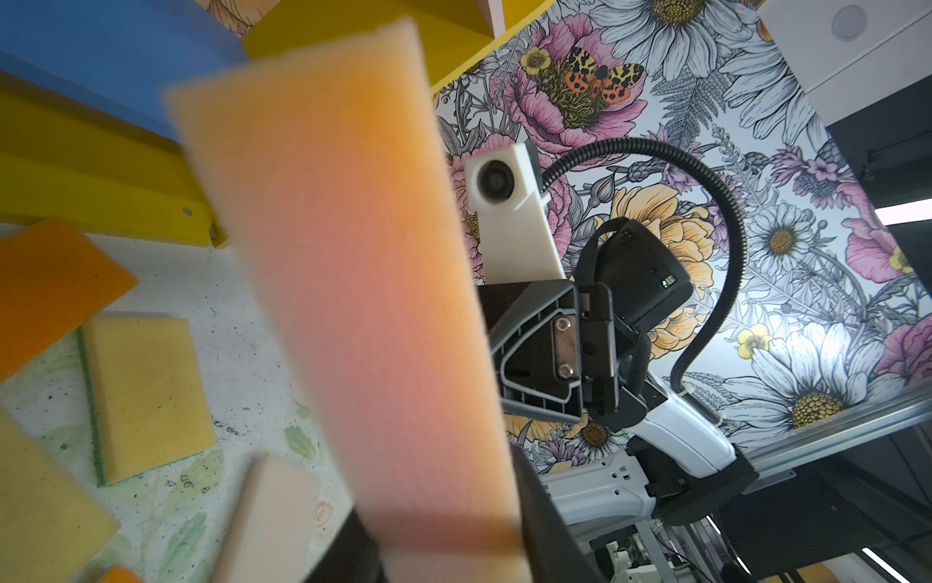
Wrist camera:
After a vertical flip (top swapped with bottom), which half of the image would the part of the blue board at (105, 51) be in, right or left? Left.
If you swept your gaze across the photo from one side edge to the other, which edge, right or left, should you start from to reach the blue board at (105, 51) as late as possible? Right.
